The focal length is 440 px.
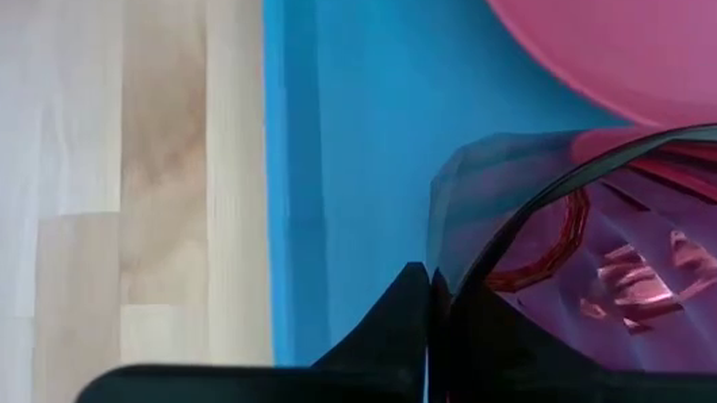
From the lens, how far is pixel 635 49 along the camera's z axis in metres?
0.19

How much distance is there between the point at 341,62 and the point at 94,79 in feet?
0.45

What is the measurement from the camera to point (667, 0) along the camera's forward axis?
0.19 m

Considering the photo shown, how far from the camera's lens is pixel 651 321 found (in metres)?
0.17

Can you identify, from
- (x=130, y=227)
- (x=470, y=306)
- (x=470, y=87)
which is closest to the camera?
(x=470, y=306)

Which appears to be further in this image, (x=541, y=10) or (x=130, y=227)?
(x=130, y=227)

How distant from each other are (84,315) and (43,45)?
15.1 centimetres

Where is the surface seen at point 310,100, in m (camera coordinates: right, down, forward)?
(-0.023, -0.050, 0.218)

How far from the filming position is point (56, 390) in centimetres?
22.9

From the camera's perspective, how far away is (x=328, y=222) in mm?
213

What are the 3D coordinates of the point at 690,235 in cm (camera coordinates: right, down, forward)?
(14.2, 1.5, 17.6)

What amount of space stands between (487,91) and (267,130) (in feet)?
0.36

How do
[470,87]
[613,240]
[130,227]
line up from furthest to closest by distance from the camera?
[130,227], [470,87], [613,240]

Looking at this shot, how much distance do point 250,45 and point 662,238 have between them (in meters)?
0.22

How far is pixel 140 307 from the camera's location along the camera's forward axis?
22.7cm

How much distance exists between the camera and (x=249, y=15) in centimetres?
23.5

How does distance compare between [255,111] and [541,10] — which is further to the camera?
[255,111]

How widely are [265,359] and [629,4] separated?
241 millimetres

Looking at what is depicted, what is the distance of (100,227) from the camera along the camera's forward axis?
236mm

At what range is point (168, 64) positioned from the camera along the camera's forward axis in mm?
240

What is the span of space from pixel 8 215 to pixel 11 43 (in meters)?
0.10

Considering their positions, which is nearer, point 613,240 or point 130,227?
point 613,240

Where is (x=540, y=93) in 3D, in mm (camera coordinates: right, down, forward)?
(86, -51, 201)
